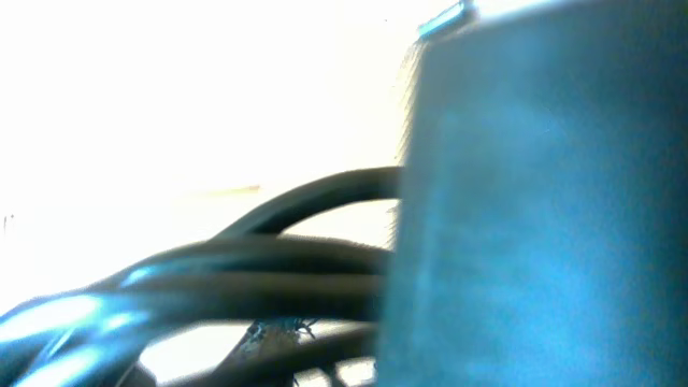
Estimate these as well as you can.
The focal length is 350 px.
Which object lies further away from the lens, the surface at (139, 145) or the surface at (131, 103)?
the surface at (139, 145)
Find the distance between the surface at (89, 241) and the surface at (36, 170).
26.1 cm
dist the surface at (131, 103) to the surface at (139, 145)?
12.9 cm
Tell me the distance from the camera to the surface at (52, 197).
82.4 cm
